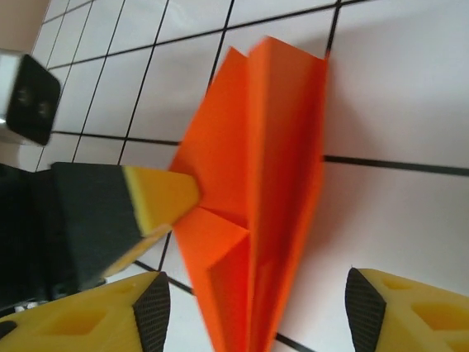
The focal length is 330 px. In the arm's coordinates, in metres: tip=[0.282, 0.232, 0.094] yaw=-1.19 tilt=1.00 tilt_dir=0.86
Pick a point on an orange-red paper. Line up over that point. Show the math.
Orange-red paper: at (270, 126)
Going straight down, the gripper lands at: (360, 289)
Offset right in the image: about -0.011 m
Offset up in the image: about 0.068 m
Image right, in the arm's axes = (cos(yaw), sin(yaw)) = (cos(-1.19), sin(-1.19)) = (0.372, -0.928)
Image up, in the arm's axes = (-sin(yaw), cos(yaw)) = (0.928, 0.372)
Move = offset right * image right + offset up * image up = -0.011 * (0.372, -0.928) + 0.068 * (0.928, 0.372) = (0.059, 0.036) m
Target = tip + move = (0.282, 0.232) + (0.059, 0.036) = (0.341, 0.268) m
Distance to move = sqrt(0.059^2 + 0.036^2) = 0.069 m
Lined up to begin with (within 0.02 m)? 0.069 >= 0.02, so no
